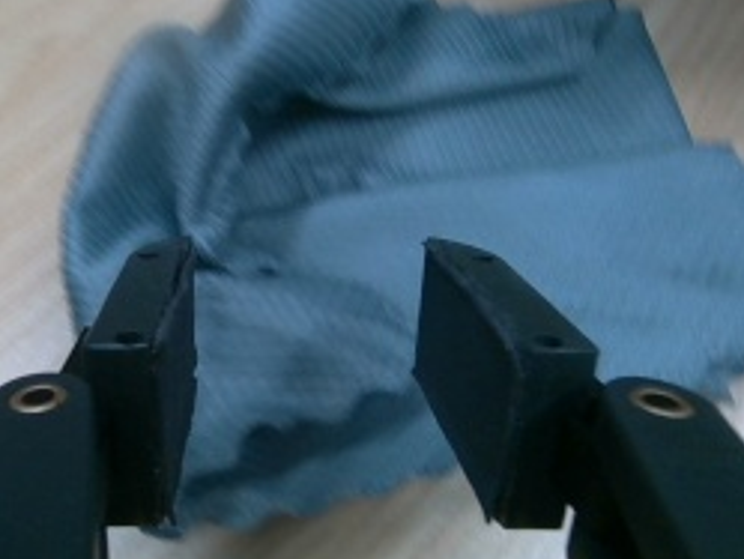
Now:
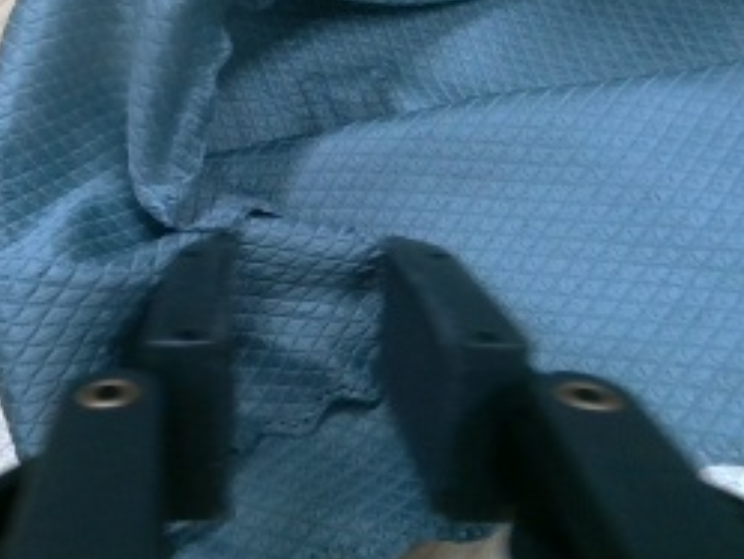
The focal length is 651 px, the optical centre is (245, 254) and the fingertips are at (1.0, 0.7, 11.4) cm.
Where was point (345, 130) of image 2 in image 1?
[328, 199]
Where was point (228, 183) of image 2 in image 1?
[241, 237]
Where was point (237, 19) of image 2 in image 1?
[249, 115]
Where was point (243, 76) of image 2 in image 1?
[250, 161]
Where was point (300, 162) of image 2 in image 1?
[294, 222]
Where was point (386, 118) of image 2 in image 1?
[357, 191]
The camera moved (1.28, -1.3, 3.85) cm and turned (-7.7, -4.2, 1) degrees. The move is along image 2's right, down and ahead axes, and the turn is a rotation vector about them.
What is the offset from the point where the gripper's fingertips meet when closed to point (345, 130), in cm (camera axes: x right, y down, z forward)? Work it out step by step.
Same point in image 1: (328, 199)
Lens distortion: small
Corrected for the turn = (328, 199) rotated by (7.7, 4.2, -1) degrees = (378, 106)
Disparity in x = 378 - 345 = 33 px
Pixels from centre = 378 - 245 = 133 px
Depth = (focal length · move right - pixels from centre · move ahead) / disparity = (651 · 1.28 - 133 · 3.85) / 33 = (833.28 - 512.05) / 33 = 321.23 / 33 = 9.7 cm
Right of the camera = (x - centre x) · depth / focal length = (345 - 245) · 9.7 / 651 = 1.5 cm
Down from the camera = (y - centre y) · depth / focal length = (130 - 254) · 9.7 / 651 = -1.8 cm
Offset = (right, down, depth) - fingertips = (1.5, -1.8, 9.7) - (1.0, 0.7, 11.4) = (0.5, -2.5, -1.7) cm
Between the fingers? no
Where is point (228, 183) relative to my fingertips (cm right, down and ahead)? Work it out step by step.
Same point in image 1: (241, 237)
Lens distortion: small
Corrected for the turn = (241, 237) rotated by (7.7, 4.2, -1) degrees = (288, 148)
Disparity in x = 288 - 228 = 60 px
Pixels from centre = 288 - 245 = 43 px
Depth = (focal length · move right - pixels from centre · move ahead) / disparity = (651 · 1.28 - 43 · 3.85) / 60 = (833.28 - 165.55) / 60 = 667.73 / 60 = 11.1 cm
Right of the camera = (x - centre x) · depth / focal length = (228 - 245) · 11.1 / 651 = -0.3 cm
Down from the camera = (y - centre y) · depth / focal length = (183 - 254) · 11.1 / 651 = -1.2 cm
Offset = (right, down, depth) - fingertips = (-0.3, -1.2, 11.1) - (1.0, 0.7, 11.4) = (-1.3, -1.9, -0.3) cm
Between the fingers? no
